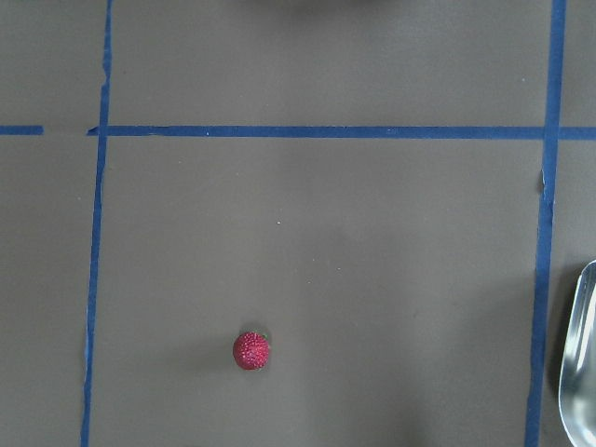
Query: Getting the scoop located at <578, 368> to the strawberry located at <251, 346> means moving it which way on screen, right or left?
Result: left
Query: Does the strawberry located at <251, 346> measure over 0.07 m across?
Result: no
